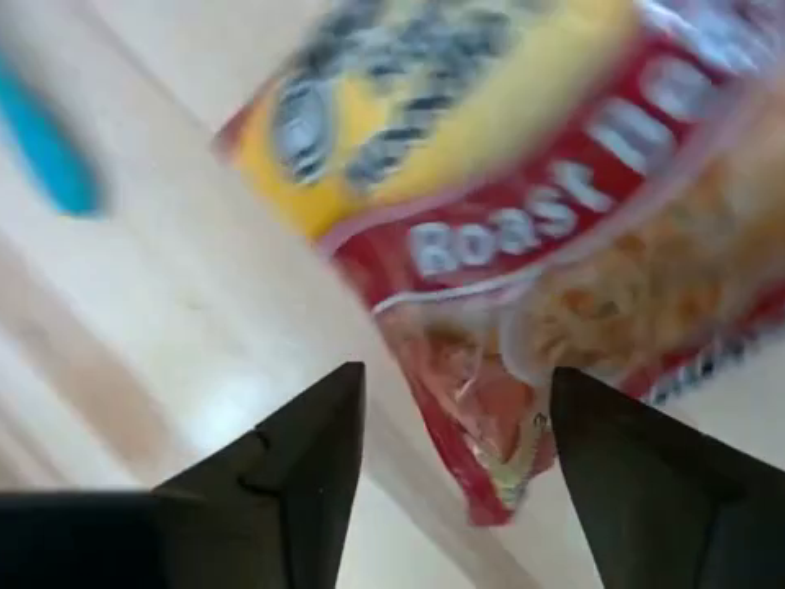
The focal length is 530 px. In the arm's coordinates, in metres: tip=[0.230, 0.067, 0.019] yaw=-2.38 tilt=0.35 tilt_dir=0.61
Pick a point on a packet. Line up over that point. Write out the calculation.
Packet: at (597, 180)
Going straight down, the gripper lands at: (462, 388)
Gap right in the image ≈ 0.022 m
Gap up in the image ≈ 0.044 m
Image right, in the arm's axes = (cos(yaw), sin(yaw)) = (cos(-2.38), sin(-2.38)) = (-0.724, -0.690)
Image up, in the arm's axes = (-sin(yaw), cos(yaw)) = (0.690, -0.724)
Move = gap right × image right + gap up × image up = 0.022 × (-0.724, -0.690) + 0.044 × (0.690, -0.724) = (0.014, -0.047) m
Goal = tip + move = (0.230, 0.067) + (0.014, -0.047) = (0.244, 0.020) m
Distance to move = √(0.014² + (-0.047)²) = 0.049 m
Lined up before the move (within 0.02 m)? 0.049 ≥ 0.02, so no
